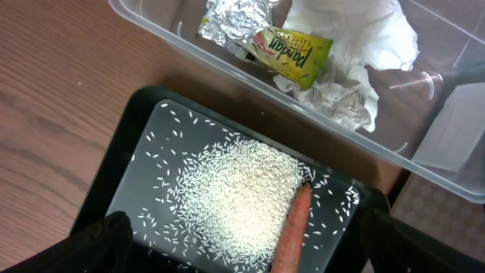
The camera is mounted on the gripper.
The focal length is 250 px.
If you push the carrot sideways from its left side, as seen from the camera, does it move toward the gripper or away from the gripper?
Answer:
away from the gripper
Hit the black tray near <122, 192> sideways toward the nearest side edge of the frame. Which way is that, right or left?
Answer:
left
